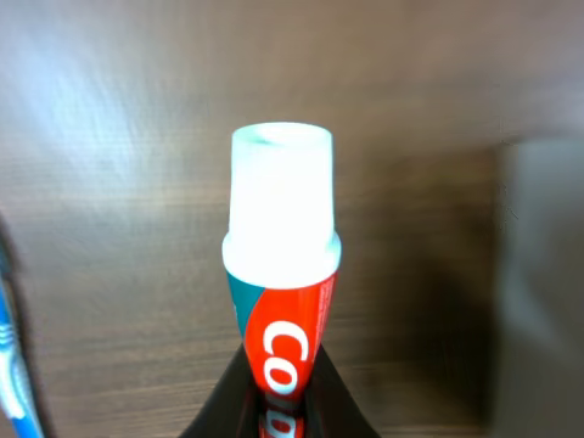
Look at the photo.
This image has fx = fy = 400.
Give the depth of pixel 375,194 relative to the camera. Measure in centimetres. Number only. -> 19.0
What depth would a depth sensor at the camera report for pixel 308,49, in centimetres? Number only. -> 17.9
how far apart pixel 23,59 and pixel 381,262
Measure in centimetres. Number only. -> 19.2
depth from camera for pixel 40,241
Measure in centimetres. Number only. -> 19.0
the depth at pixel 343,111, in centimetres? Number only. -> 18.4
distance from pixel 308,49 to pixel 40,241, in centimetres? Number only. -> 15.8
